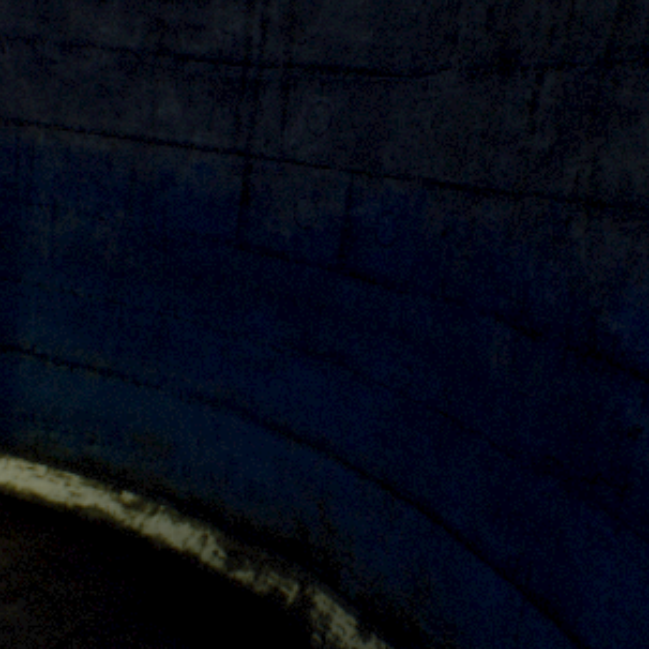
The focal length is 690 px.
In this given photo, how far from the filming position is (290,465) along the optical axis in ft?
8.45

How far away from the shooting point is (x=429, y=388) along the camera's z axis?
2.08 meters

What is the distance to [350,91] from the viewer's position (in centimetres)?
224

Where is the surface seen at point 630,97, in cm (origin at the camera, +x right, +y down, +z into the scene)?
(69, -51, 145)

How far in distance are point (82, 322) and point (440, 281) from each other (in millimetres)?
1691

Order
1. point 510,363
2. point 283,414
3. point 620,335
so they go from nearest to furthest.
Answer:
point 620,335
point 510,363
point 283,414

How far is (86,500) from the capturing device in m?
3.08

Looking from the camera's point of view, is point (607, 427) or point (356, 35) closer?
point (607, 427)

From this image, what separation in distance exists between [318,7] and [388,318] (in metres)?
1.09

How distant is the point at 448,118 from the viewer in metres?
1.95

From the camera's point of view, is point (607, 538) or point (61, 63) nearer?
point (607, 538)

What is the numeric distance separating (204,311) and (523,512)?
1.48 meters

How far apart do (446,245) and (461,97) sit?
0.43 m

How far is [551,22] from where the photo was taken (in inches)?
64.7

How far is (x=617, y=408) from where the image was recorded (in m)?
1.48

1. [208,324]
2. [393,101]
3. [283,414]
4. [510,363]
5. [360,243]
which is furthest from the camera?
[208,324]

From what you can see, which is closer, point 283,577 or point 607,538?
point 607,538

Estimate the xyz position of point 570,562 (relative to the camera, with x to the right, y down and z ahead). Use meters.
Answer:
(0.59, 0.56, 1.62)

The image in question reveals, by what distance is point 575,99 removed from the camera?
1.59 m

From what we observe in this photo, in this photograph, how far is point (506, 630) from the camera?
1.83 meters

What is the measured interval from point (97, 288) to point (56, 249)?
0.82ft

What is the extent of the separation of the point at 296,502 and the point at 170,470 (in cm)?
64

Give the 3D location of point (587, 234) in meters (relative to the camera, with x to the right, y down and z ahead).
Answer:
(0.63, -0.22, 1.56)
